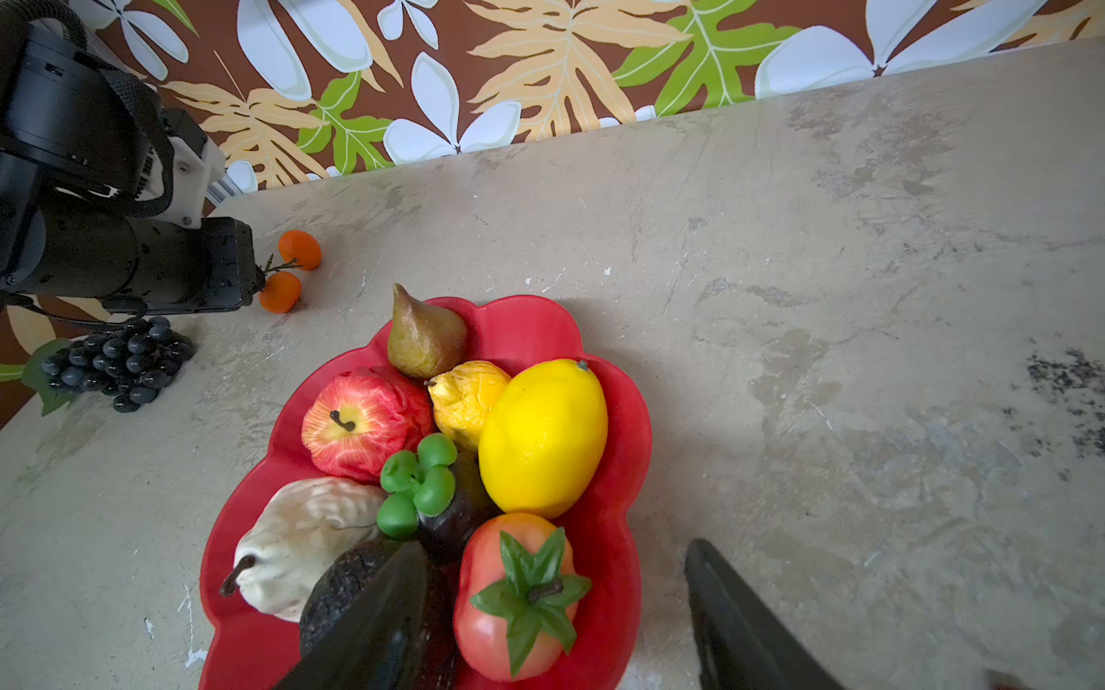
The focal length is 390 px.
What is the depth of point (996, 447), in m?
0.19
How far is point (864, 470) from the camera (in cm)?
20.0
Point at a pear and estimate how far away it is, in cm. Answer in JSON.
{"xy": [427, 336], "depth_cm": 24.3}
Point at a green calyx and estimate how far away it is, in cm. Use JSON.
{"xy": [531, 597], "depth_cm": 15.2}
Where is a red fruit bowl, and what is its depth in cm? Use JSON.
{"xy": [524, 332], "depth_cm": 26.5}
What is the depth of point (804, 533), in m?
0.19
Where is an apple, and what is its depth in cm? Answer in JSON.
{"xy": [370, 418], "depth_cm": 21.9}
